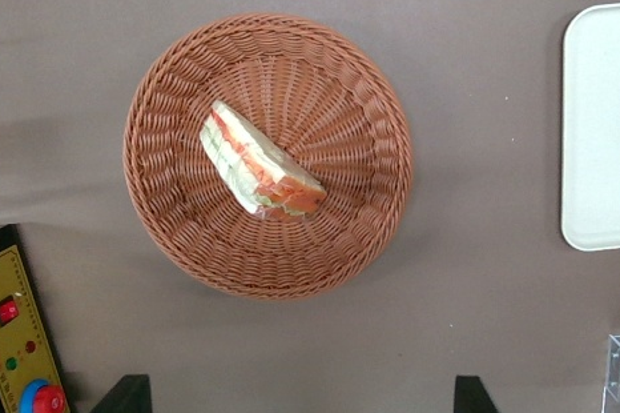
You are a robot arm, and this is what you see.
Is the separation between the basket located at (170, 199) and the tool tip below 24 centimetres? no
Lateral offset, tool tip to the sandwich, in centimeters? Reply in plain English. From here, 6.3 centimetres left.
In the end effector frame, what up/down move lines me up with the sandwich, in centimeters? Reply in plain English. A correction of 5.1 centimetres up.
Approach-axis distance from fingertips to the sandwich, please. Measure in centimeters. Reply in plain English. About 31.5 centimetres.
